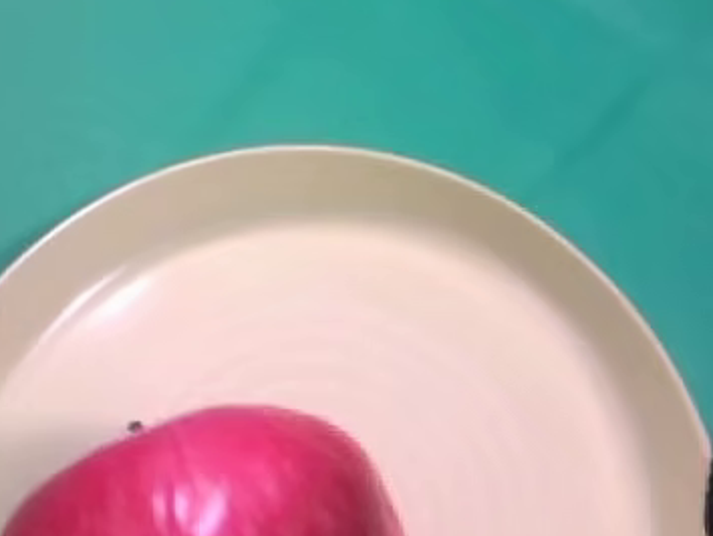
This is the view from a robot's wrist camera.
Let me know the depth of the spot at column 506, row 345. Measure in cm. 23.5 centimetres
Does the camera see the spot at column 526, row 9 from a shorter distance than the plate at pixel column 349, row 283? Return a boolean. false
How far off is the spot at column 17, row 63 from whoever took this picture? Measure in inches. 10.1 inches
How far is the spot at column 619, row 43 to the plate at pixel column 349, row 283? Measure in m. 0.114 metres
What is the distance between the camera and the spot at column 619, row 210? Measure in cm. 26.0 centimetres
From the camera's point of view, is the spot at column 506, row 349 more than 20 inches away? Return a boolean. false
